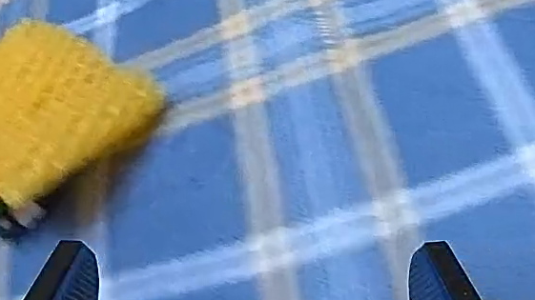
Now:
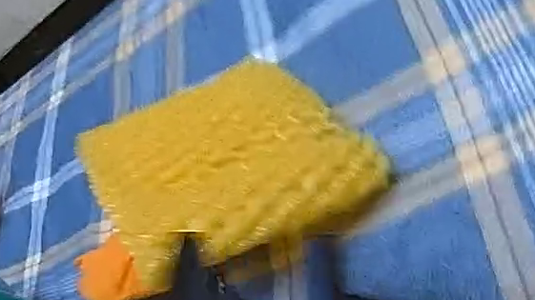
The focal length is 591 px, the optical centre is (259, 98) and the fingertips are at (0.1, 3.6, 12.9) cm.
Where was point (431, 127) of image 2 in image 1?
[214, 69]
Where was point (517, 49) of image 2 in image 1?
[291, 20]
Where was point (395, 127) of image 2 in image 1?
[187, 68]
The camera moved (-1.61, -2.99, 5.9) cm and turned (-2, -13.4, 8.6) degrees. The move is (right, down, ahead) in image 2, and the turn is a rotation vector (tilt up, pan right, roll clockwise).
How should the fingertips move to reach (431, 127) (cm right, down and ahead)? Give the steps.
Match in image 1: (214, 69)
Lens distortion: small
With the camera's turn undone = (214, 69) rotated by (2, 13.4, -8.6) degrees = (347, 45)
Disparity in x = 347 − 431 = -84 px
Pixels from centre = 347 − 259 = 88 px
Depth = (focal length × move right − pixels from centre × move ahead) ÷ disparity = (591 × (-1.61) − 88 × 5.9) ÷ (-84) = (-951.51 − 519.2) ÷ (-84) = -1470.71 ÷ (-84) = 17.5 cm
Right of the camera ≈ 5.3 cm
Down from the camera ≈ 0.9 cm
From the fingertips = (right, down, depth) − fingertips = (5.3, 0.9, 17.5) − (0.1, 3.6, 12.9) = (5.2, -2.7, 4.6) cm
Between the fingers? no
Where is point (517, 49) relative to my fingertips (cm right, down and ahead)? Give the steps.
Match in image 1: (291, 20)
Lens distortion: too large to triangulate
Estimated depth ≈ 16.3 cm
Right of the camera ≈ 7.7 cm
Down from the camera ≈ -1.5 cm
From the fingertips = (right, down, depth) − fingertips = (7.7, -1.5, 16.3) − (0.1, 3.6, 12.9) = (7.6, -5.1, 3.4) cm
Between the fingers? no
